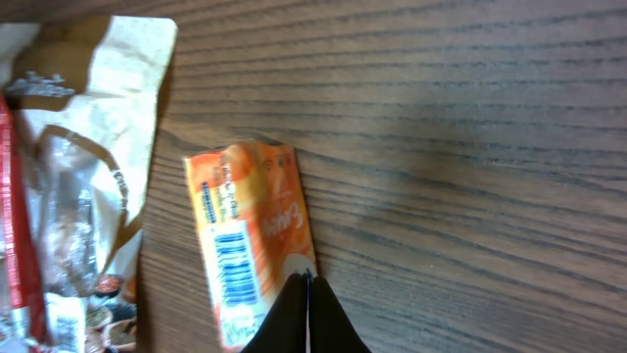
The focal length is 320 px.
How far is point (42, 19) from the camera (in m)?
0.21
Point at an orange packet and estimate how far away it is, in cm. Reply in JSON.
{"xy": [253, 231], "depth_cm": 11.4}
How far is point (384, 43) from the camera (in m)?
0.14
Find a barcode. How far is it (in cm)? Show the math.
Pixel: (238, 279)
Endpoints: (229, 234), (242, 304)
Size in the image = sqrt((242 - 229)**2 + (304 - 234)**2) = 71 px
Actual size ~ 2.6 cm
Distance from the camera = focal length * actual size / size in the image = 320 * 2.6 / 71 = 11.7 cm
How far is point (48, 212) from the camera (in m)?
0.18
